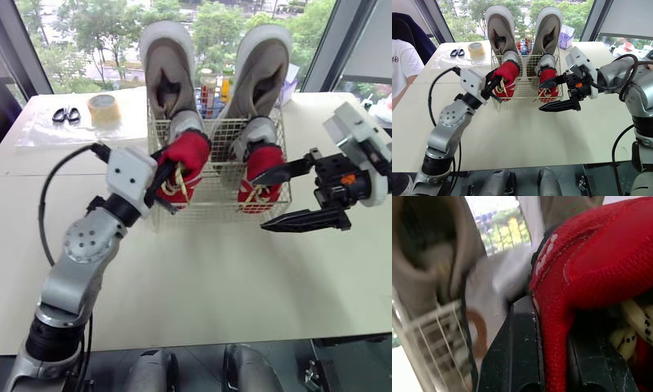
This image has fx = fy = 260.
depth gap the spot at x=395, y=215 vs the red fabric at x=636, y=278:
3.1 inches
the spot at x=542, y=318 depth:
2.8 inches
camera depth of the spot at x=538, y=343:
2.6 inches
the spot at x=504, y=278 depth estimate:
4.7 inches
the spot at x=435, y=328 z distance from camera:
6.2 inches
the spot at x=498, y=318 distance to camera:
4.5 inches
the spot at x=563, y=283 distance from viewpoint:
2.6 inches
